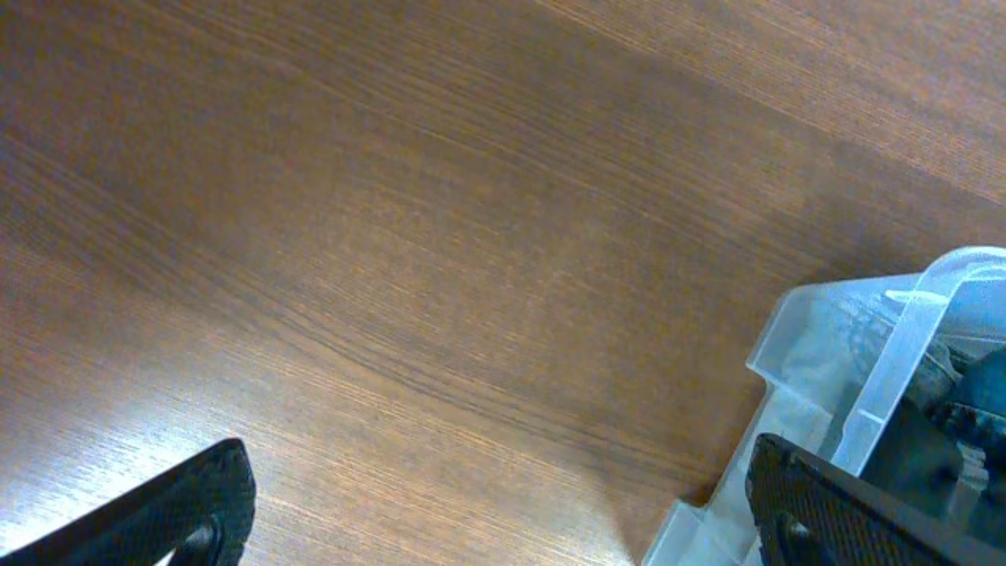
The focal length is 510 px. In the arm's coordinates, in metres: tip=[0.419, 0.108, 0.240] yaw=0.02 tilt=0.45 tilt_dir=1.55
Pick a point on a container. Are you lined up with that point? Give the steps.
Container: at (865, 332)
Where the gripper would land: (496, 331)
Offset right in the image ≈ 0.189 m
Offset up in the image ≈ 0.009 m
Image right, in the arm's axes = (cos(yaw), sin(yaw)) = (cos(0.02), sin(0.02)) = (1.000, 0.020)
Image up, in the arm's axes = (-sin(yaw), cos(yaw)) = (-0.020, 1.000)
Move = offset right · image right + offset up · image up = 0.189 · (1.000, 0.020) + 0.009 · (-0.020, 1.000) = (0.189, 0.013) m
New position = tip + move = (0.419, 0.108) + (0.189, 0.013) = (0.608, 0.121) m
Distance to move = √(0.189² + 0.013²) = 0.189 m
Lined up (within 0.02 m)? 0.189 ≥ 0.02, so no
